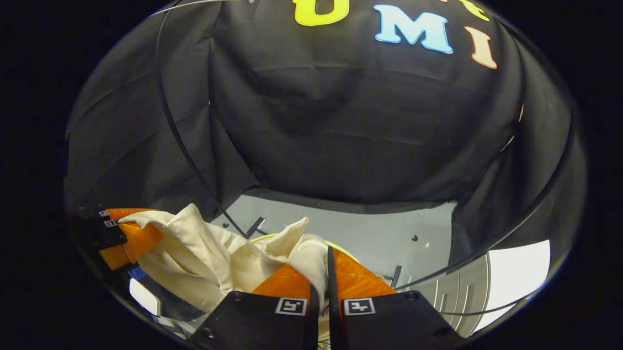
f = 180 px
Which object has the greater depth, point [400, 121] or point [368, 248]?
point [368, 248]
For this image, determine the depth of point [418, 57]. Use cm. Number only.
45.5
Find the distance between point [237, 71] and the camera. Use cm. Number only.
63.3
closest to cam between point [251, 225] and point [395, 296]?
point [395, 296]
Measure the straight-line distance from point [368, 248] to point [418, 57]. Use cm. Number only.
106.0
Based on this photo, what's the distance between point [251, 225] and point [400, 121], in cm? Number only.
97.7
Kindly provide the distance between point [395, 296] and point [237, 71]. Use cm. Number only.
92.6
